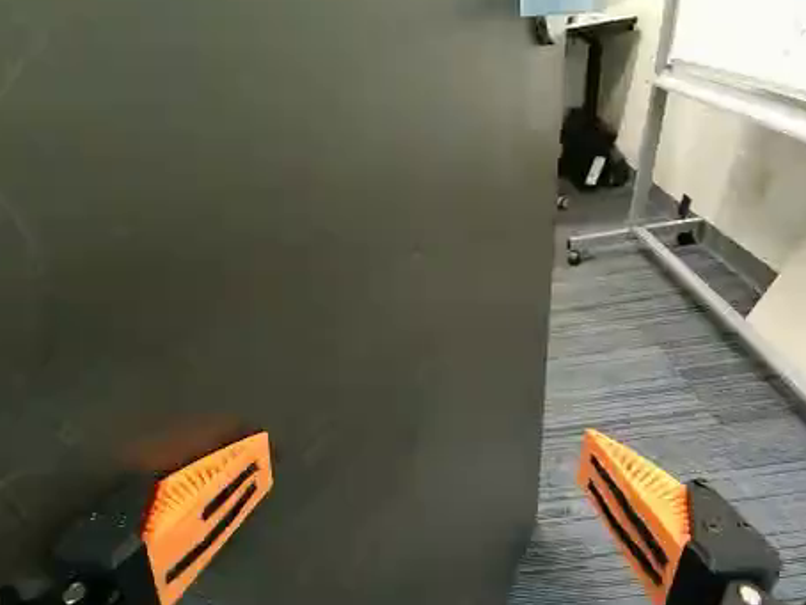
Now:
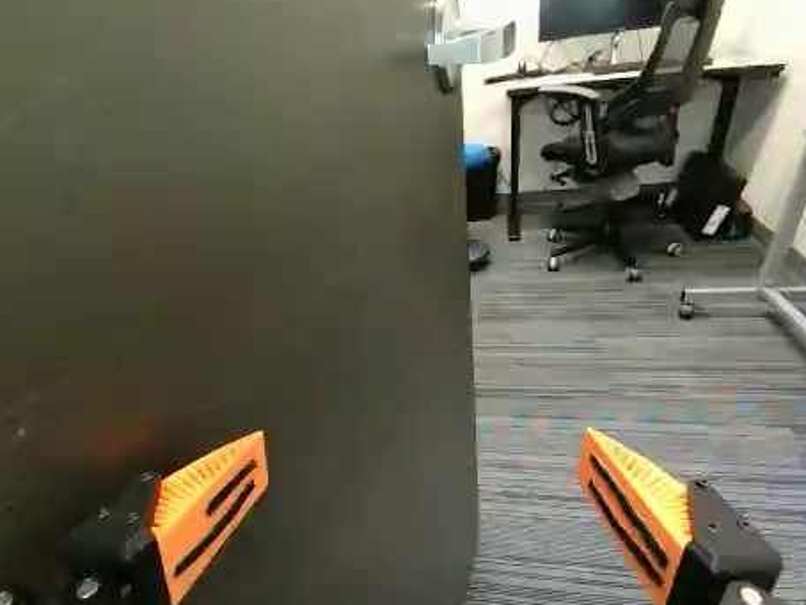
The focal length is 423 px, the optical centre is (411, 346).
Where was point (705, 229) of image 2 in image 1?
[588, 180]
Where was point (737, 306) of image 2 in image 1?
[615, 246]
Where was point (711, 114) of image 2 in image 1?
[582, 70]
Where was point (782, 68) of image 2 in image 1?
[635, 21]
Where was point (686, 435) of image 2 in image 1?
[577, 367]
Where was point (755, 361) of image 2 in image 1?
[632, 293]
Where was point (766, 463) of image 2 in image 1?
[642, 379]
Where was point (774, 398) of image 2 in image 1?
[648, 322]
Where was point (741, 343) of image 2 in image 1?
[620, 279]
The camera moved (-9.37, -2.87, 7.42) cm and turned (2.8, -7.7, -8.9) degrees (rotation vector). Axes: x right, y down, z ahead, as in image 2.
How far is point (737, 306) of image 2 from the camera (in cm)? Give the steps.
In image 1: (615, 246)
Lens distortion: small
Corrected for the turn = (615, 246) rotated by (-2.8, 7.7, 8.9) degrees = (701, 300)
Disparity in x = 701 - 737 = -36 px
Pixels from centre = 701 - 411 = 290 px
Depth = (focal length × move right - pixels from centre × move ahead) / disparity = (423 × (-9.37) - 290 × 7.42) / (-36) = (-3963.51 - 2151.8) / (-36) = -6115.31 / (-36) = 169.9 cm
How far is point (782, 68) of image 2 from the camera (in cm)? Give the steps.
In image 1: (635, 21)
Lens distortion: too large to triangulate
Depth ≈ 190.2 cm
